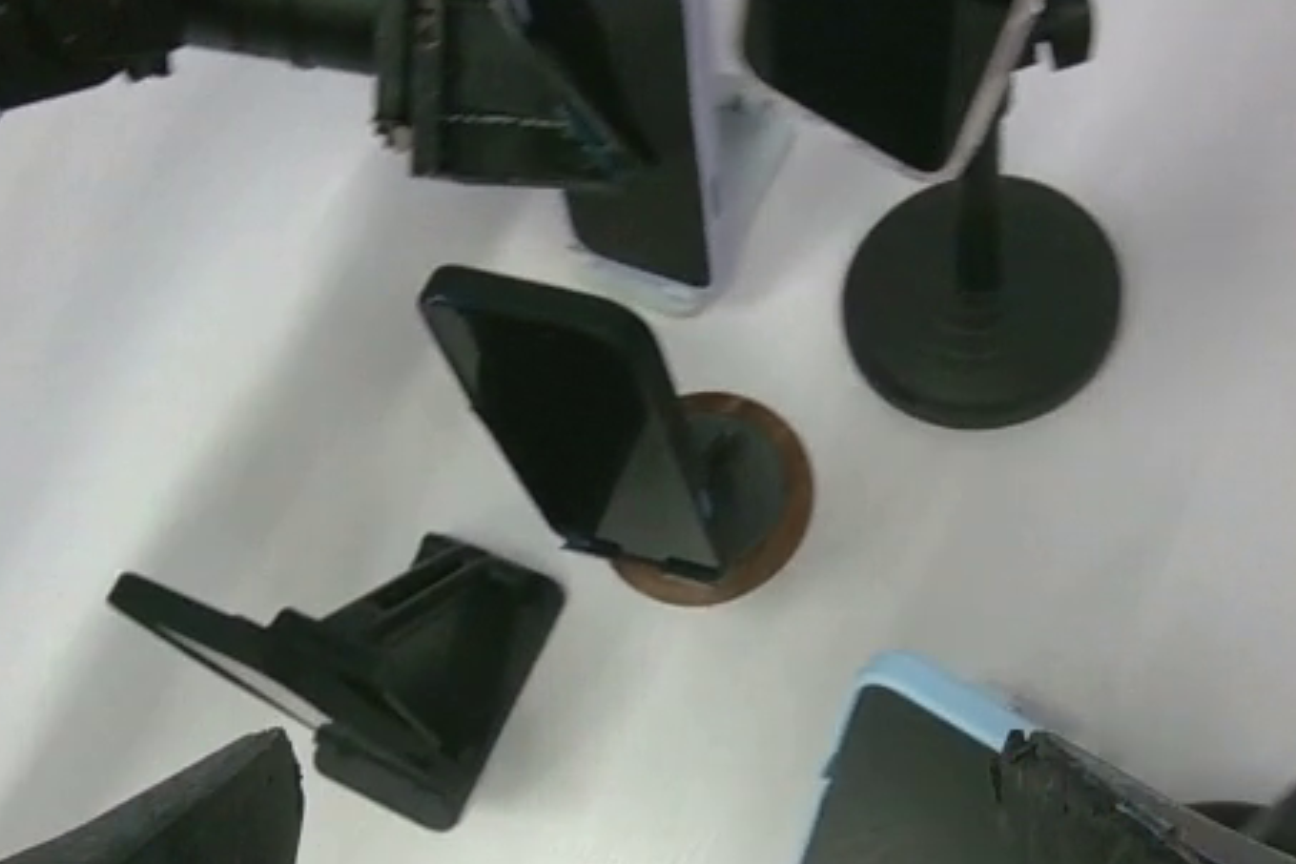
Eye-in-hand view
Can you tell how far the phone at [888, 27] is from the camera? 313 millimeters
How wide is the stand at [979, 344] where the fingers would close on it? 109 millimeters
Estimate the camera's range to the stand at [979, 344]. 489 millimeters
